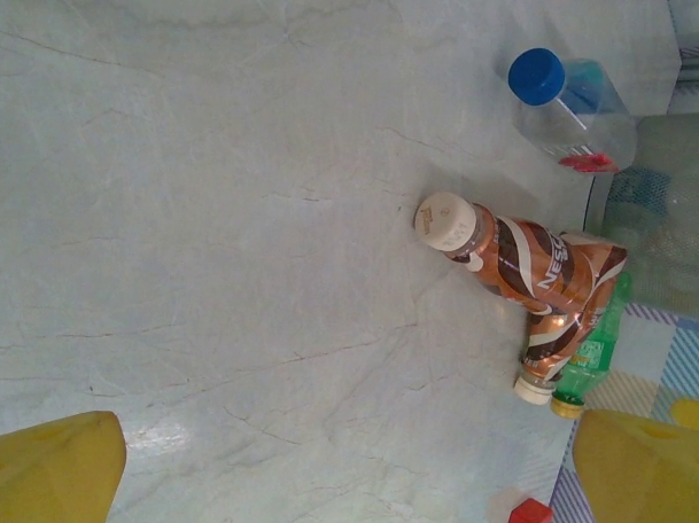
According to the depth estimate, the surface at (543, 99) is 283 mm from the camera.
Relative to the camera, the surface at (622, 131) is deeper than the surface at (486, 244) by 74 mm.
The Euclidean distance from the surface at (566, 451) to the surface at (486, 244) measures 602 mm.
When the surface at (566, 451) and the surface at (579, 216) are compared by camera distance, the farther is the surface at (566, 451).
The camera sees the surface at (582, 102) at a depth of 294 mm.
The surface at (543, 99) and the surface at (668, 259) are 271 mm apart.
